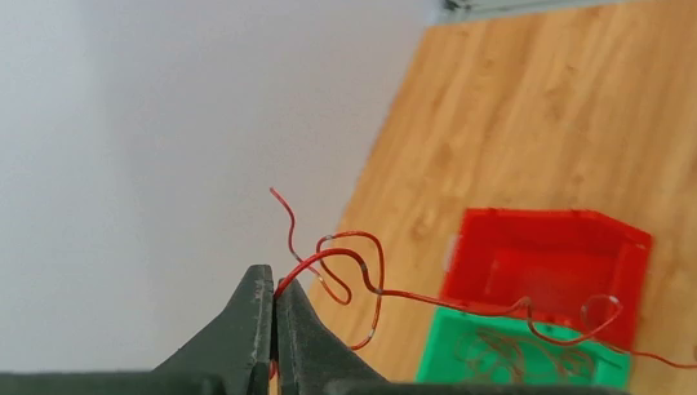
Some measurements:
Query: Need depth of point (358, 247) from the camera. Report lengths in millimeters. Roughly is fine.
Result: 843mm
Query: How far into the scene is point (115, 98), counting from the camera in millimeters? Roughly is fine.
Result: 608mm
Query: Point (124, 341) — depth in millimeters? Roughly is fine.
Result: 651mm
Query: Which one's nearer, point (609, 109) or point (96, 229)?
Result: point (96, 229)
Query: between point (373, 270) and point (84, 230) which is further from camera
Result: point (373, 270)
